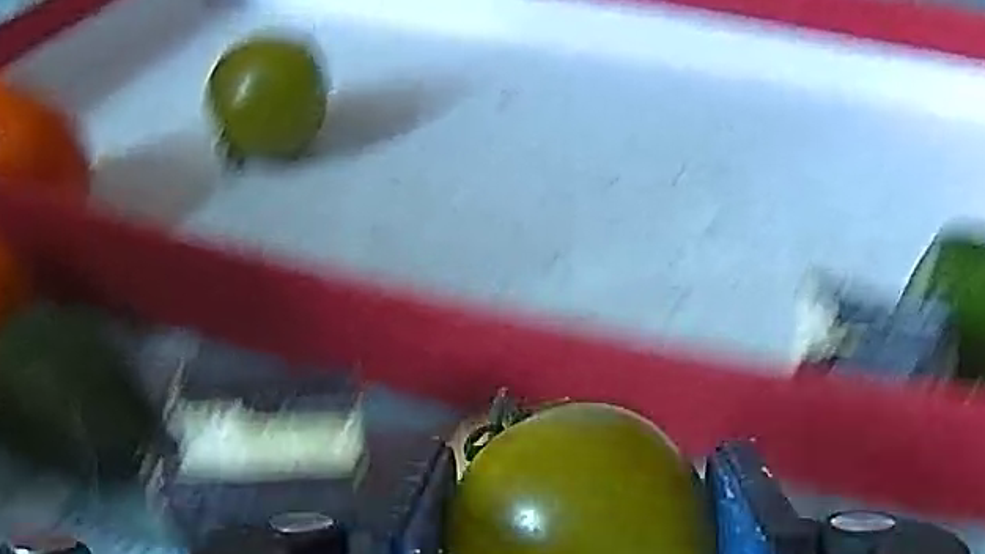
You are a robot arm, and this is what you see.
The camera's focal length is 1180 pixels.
Which of the yellow-green fruit near (576, 518) and the green tomato near (271, 85) is at the greater distance from the camera? Reply in plain English.
That's the green tomato.

Edge to edge, how wide is the green tomato near (271, 85) in cm? Reply in plain English.
My estimate is 3.3 centimeters.

What is the Euclidean distance between the green tomato near (271, 85) and the yellow-green fruit near (576, 518) in cm? Reply in plain English.
Around 21.5 centimeters, point to point.

